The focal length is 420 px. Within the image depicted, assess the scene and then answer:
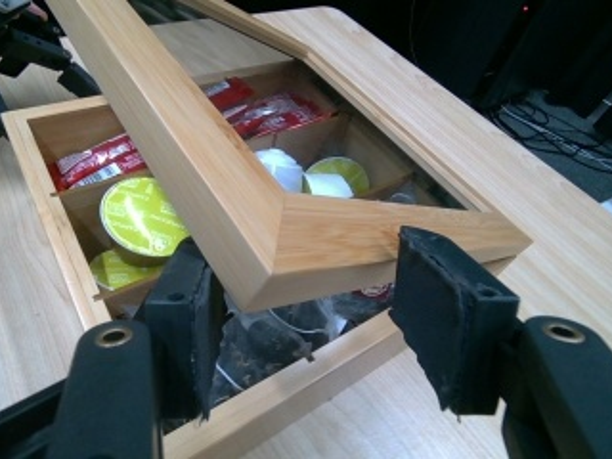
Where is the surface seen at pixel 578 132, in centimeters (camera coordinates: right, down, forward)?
(117.3, -41.8, 187.9)

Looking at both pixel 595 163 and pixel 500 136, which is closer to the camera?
pixel 500 136

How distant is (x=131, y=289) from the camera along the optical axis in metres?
0.187

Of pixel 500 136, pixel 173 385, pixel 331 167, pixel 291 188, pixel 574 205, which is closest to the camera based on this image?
pixel 173 385

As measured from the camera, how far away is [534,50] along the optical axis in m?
1.590

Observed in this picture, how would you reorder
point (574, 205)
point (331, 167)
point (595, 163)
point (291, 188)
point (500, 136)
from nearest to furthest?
point (291, 188)
point (331, 167)
point (574, 205)
point (500, 136)
point (595, 163)

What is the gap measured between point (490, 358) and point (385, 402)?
0.199 meters

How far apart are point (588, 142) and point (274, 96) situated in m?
1.962

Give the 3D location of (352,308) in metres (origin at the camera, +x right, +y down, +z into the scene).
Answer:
(0.026, 0.044, 0.234)

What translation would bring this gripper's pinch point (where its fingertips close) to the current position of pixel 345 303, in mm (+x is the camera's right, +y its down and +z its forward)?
(21, 34, 121)

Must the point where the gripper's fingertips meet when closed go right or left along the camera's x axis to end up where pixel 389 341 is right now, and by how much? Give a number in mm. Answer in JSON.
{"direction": "right", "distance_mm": 42}

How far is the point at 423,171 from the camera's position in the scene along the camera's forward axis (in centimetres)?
28.2

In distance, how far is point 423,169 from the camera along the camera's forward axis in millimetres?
283

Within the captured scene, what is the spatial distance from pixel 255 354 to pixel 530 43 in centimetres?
170.3

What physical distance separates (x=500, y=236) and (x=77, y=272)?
8.24 inches

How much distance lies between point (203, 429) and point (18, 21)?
12.89 inches

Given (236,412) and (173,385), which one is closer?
(173,385)

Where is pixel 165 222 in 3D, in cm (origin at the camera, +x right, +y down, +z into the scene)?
(-7.6, -0.4, 22.0)

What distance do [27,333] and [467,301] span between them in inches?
9.84

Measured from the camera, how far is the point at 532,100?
199.1cm

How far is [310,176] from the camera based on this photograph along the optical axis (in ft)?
0.899

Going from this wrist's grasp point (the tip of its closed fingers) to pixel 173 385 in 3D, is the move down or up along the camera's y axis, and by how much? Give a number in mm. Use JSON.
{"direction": "down", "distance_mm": 21}

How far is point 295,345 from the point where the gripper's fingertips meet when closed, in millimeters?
95

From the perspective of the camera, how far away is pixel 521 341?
0.071 m

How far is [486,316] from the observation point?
73 mm

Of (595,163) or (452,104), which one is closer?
(452,104)

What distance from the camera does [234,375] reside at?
17.8 cm
